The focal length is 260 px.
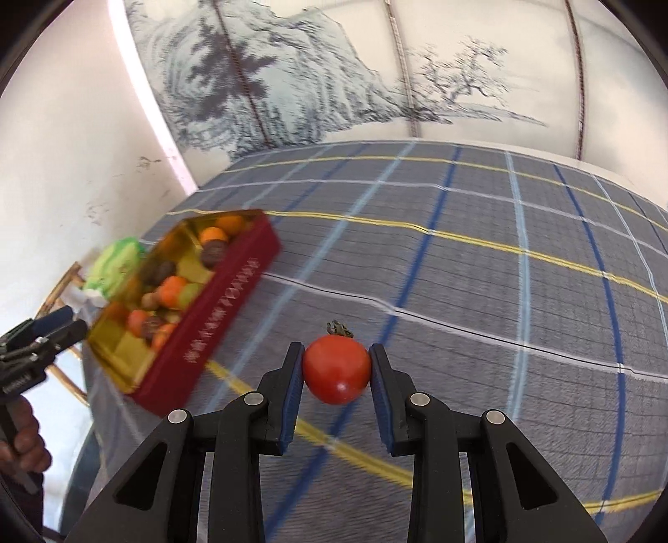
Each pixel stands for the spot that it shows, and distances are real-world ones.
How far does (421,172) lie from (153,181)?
1149 millimetres

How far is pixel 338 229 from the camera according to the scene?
0.298 m

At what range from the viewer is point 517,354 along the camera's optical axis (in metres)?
0.143

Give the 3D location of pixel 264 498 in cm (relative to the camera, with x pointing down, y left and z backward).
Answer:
(13.4, 4.4, -11.4)

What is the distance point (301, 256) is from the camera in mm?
276

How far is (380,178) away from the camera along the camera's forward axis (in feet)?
1.225

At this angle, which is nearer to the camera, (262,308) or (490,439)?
(490,439)

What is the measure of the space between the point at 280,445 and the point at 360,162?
0.474m

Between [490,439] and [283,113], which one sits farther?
[283,113]

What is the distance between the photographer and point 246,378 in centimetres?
18.5

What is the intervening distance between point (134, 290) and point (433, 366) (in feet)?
1.173

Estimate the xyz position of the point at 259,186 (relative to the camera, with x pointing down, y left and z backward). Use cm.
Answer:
(-19.8, 15.4, -48.4)

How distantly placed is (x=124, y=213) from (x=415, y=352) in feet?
3.968

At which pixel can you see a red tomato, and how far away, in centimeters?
[336,370], 10.1 centimeters

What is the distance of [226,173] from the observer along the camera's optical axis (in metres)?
0.661

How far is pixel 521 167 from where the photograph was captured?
12.96 inches

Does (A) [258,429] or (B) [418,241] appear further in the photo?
(B) [418,241]

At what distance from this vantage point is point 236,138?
795 mm

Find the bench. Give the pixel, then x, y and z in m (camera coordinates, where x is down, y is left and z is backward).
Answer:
(501,272), at (-0.010, -0.150, -0.197)
